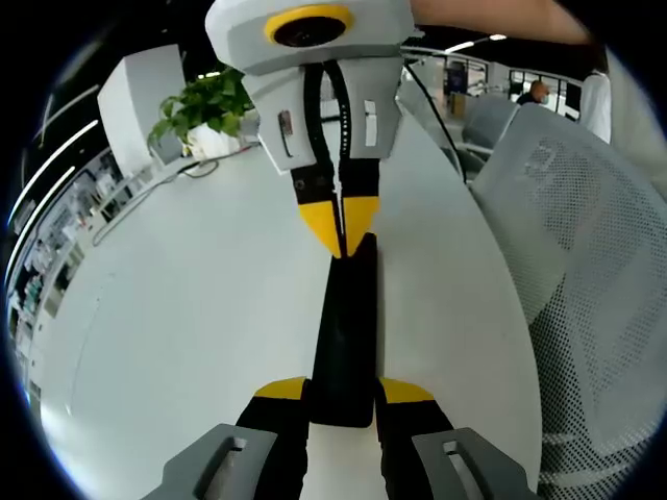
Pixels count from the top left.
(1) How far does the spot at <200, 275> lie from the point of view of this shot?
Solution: 201 mm
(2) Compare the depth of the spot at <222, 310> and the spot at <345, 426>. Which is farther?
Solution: the spot at <222, 310>
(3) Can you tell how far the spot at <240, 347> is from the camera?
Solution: 146 mm
